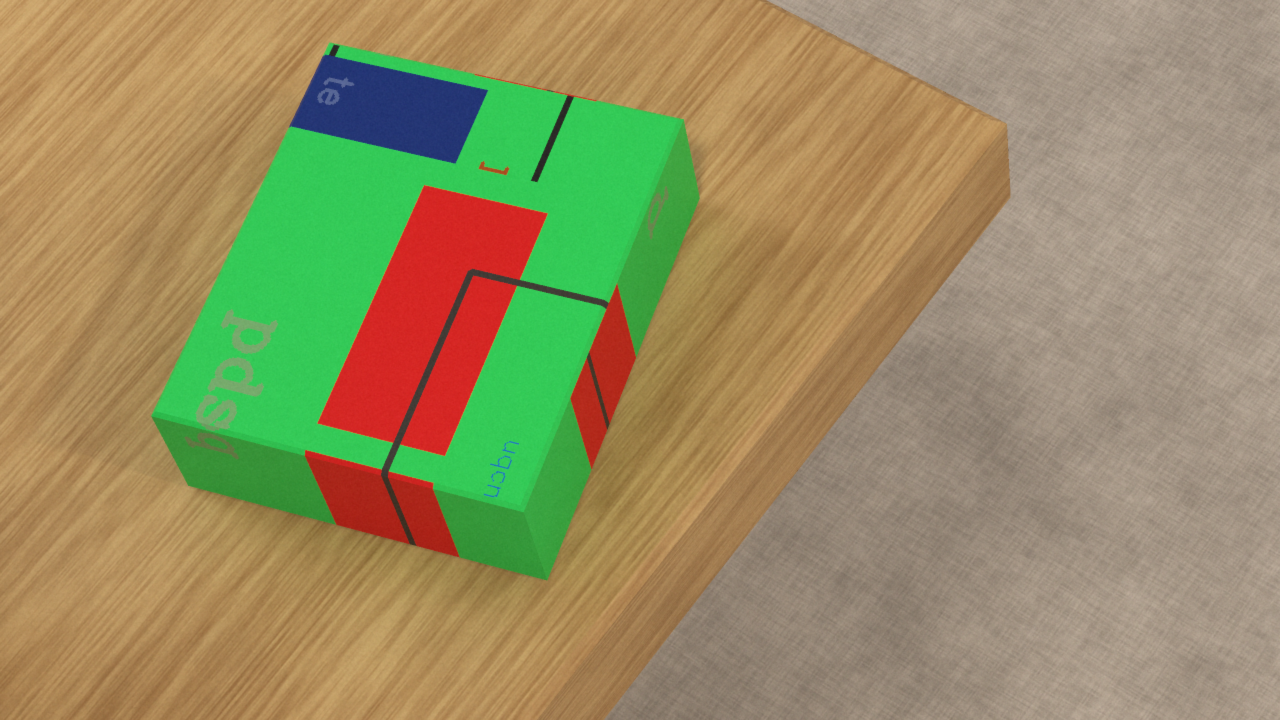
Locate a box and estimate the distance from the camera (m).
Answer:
[432,308], 0.567 m

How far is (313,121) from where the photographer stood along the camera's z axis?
592 mm

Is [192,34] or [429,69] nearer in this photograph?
[429,69]

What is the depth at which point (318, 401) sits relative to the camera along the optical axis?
560 millimetres

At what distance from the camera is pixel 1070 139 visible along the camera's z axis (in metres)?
1.71

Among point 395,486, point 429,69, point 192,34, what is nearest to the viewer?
point 395,486

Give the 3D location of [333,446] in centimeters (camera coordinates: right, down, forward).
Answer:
(-5.4, 1.5, 55.5)

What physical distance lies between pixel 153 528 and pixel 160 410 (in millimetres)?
31

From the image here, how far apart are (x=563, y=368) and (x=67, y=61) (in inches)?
5.88

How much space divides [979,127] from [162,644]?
185 millimetres

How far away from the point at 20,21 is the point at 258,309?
116mm

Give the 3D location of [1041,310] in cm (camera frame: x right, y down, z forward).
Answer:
(21.2, -2.6, 165.4)

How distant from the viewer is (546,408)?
1.816 feet

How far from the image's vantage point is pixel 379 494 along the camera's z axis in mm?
559

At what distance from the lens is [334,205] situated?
0.58 m

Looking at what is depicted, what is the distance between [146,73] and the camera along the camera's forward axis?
639 mm

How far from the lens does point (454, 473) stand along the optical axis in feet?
1.80

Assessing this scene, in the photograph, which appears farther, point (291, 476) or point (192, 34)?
point (192, 34)
